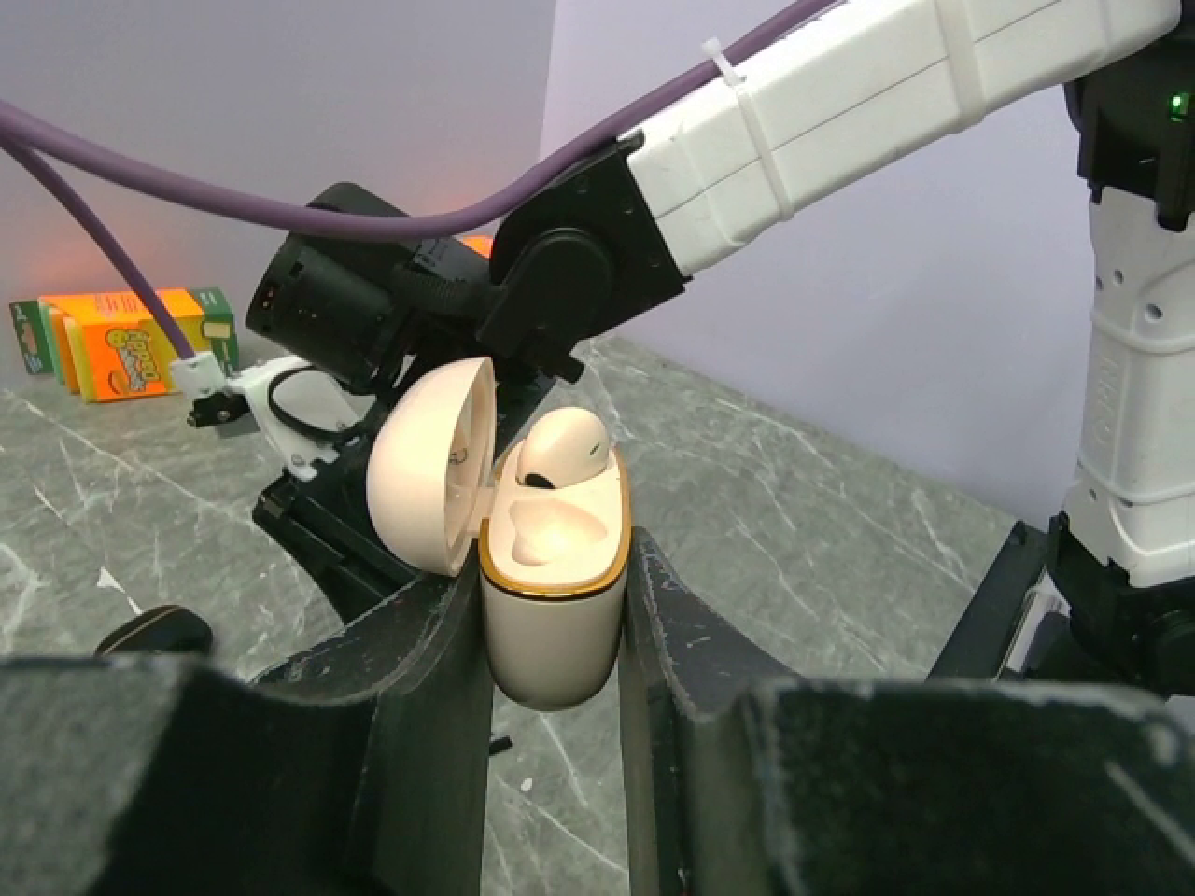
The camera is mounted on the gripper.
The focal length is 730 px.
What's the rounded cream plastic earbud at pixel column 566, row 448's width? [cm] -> 1.5 cm
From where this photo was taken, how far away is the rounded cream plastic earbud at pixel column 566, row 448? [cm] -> 12.5 cm
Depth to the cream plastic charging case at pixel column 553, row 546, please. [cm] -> 11.2 cm
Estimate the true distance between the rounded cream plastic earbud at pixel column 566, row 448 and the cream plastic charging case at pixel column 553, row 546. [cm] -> 2.0 cm
